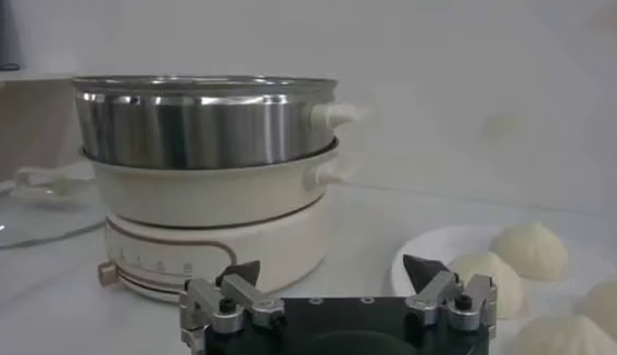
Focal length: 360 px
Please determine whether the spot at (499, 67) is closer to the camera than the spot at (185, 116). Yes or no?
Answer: no
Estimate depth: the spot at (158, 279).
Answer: 0.35m
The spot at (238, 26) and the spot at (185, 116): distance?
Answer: 0.53m
